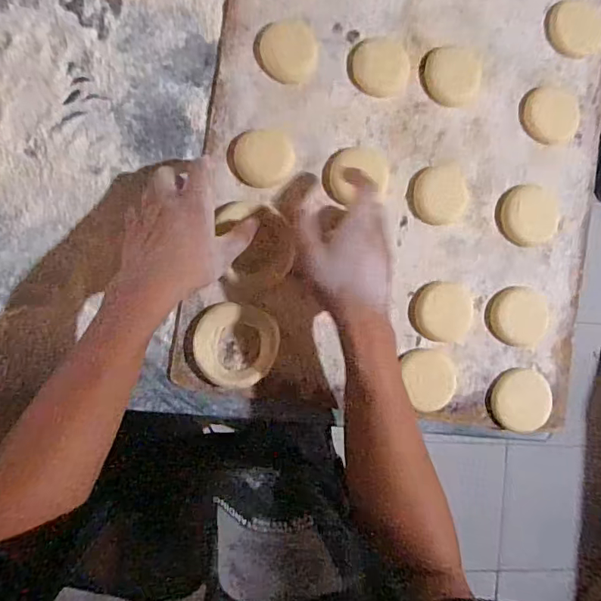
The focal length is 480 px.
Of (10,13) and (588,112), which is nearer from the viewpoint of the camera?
(10,13)

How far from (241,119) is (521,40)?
315mm

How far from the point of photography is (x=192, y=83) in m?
0.475

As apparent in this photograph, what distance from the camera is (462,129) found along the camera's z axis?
513mm

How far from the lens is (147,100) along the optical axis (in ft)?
1.538

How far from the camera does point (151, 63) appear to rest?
1.542ft

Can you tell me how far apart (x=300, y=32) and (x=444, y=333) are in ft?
1.096

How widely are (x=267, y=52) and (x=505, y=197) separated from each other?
0.288 meters

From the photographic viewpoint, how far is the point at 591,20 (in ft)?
1.725

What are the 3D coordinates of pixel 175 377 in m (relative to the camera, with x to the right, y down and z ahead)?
(-0.122, 0.075, 0.469)

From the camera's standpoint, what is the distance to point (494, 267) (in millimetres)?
516

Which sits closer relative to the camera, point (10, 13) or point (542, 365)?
point (10, 13)

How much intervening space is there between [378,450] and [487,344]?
18.9cm

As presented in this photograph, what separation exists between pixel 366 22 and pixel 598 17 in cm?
26.0

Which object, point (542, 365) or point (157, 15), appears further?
point (542, 365)

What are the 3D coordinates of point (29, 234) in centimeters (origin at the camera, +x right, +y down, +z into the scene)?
(-25.2, -6.2, 45.0)

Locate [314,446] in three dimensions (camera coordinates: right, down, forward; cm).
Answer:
(1.4, 14.7, 48.8)

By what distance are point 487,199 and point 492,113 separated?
93 mm

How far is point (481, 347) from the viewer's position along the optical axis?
51.2 cm

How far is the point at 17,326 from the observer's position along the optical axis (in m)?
0.442

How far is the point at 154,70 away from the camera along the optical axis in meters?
0.471
